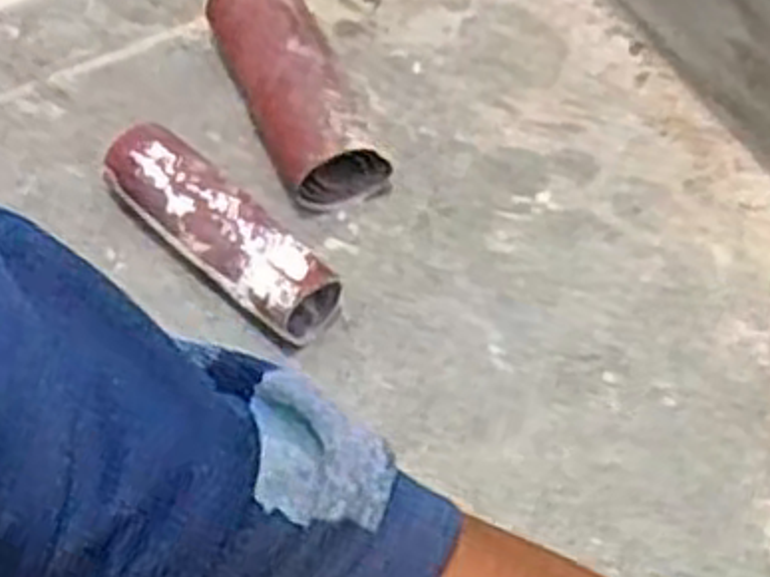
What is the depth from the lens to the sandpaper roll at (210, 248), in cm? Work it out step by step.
Edges: (114, 140), (327, 327)
Actual size across the view ≈ 9.6 cm
Size in the image = √((327 − 114)² + (327 − 140)²) = 283 px
Focal length ≈ 1320 px
Distance from the camera = focal length × actual size ÷ size in the image = 1320 × 9.6 ÷ 283 = 44.8 cm
